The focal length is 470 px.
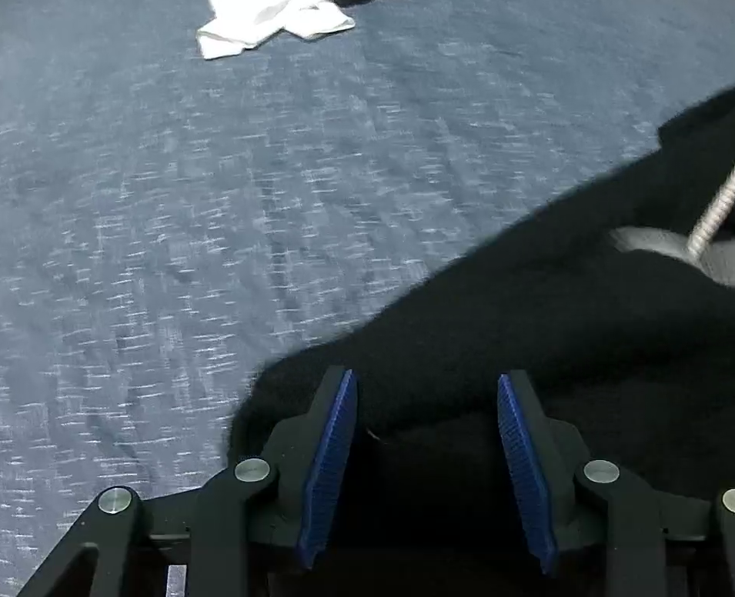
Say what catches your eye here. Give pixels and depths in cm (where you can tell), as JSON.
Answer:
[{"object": "blue bed", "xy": [116, 191], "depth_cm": 27.8}, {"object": "black garment", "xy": [578, 315]}]

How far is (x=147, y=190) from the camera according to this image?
0.280 meters

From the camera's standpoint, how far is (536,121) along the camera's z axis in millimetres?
335

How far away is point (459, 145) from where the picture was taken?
0.314 metres

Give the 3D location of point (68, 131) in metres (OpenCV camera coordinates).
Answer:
(-0.245, -0.125, 0.308)

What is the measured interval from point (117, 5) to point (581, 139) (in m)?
0.517

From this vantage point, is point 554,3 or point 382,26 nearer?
point 382,26

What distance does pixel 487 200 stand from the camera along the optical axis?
0.290 metres

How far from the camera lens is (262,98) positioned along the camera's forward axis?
33.0 cm

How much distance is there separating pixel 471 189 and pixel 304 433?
0.776ft

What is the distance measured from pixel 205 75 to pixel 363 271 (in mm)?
228

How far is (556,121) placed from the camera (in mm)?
336

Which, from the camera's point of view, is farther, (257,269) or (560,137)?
(560,137)

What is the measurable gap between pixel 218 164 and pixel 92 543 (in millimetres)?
270

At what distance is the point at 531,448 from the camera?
0.281 feet

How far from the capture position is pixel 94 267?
0.249m

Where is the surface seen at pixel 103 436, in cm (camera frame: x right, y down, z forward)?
(-13.4, 7.1, 20.5)

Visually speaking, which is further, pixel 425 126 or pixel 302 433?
pixel 425 126
